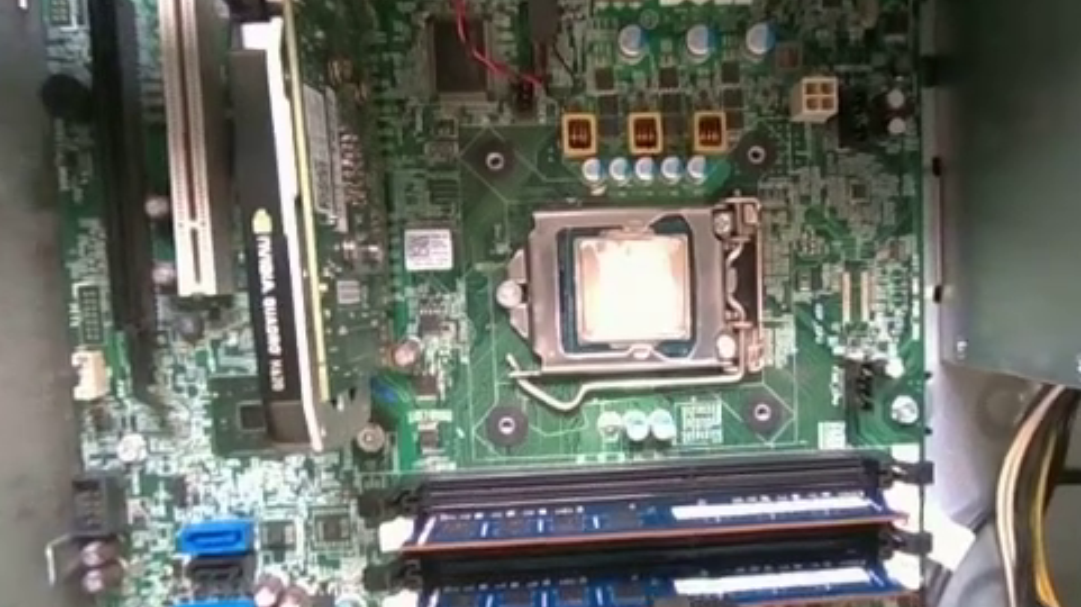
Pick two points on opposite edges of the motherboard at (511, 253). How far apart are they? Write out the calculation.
True size ≈ 24.3 cm
Edge pixels: (67, 272), (920, 237)
Size in pixels = √((920 − 67)² + (272 − 237)²) = 854 px
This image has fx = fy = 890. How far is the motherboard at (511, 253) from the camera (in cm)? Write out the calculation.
Depth = focal length × true size ÷ size in pixels = 890 × 24.3 ÷ 854 = 25.3 cm
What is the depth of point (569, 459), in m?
0.259
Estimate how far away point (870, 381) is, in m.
0.258
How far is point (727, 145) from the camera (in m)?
0.255
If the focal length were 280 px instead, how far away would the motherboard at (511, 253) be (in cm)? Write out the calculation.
Depth = focal length × true size ÷ size in pixels = 280 × 24.3 ÷ 854 = 8.0 cm
